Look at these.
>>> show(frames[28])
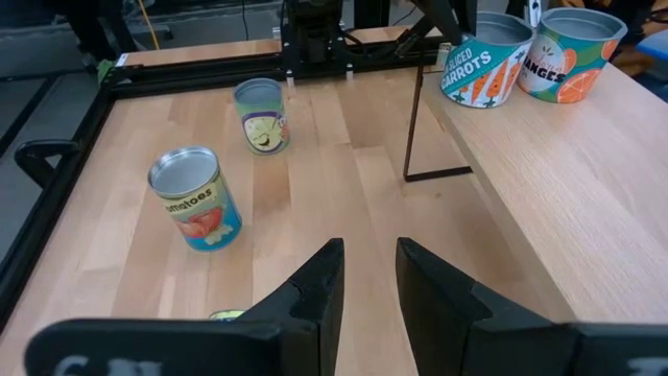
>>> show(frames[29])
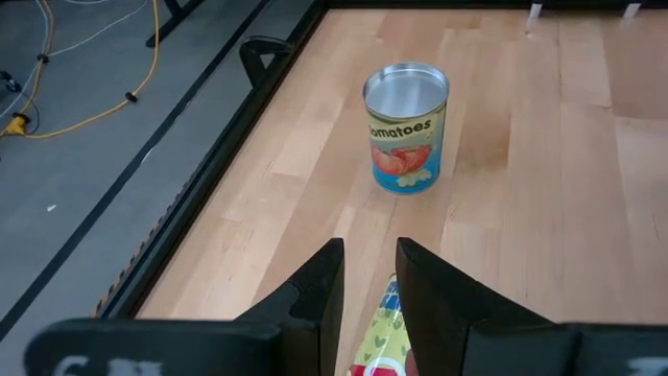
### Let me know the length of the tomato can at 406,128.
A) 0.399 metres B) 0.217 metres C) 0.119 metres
C) 0.119 metres

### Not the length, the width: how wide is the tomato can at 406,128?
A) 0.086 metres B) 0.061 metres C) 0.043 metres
B) 0.061 metres

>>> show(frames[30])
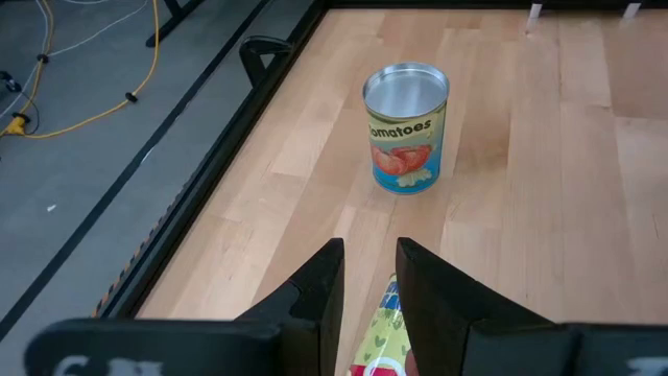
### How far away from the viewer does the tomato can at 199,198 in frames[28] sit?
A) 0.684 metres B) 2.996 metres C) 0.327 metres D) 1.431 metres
C) 0.327 metres

